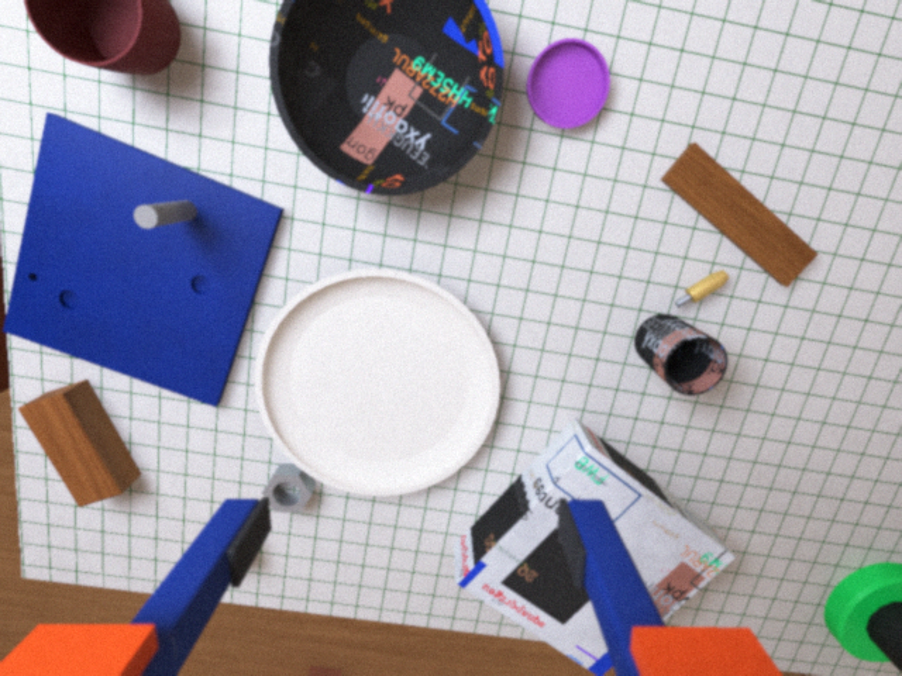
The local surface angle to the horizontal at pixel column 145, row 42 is 88 deg.
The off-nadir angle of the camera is 17 deg.
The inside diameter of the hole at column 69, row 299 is 14 mm.
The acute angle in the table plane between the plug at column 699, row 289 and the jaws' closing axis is 34 deg.
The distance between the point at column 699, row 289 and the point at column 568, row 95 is 158 mm.
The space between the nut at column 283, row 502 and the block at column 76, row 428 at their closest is 95 mm.
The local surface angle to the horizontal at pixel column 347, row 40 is 36 deg.
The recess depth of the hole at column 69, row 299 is 4 mm.
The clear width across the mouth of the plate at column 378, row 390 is 163 mm.
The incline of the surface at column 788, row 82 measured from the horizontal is 0 deg.
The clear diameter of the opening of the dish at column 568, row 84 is 47 mm.
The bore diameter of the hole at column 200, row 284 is 13 mm.
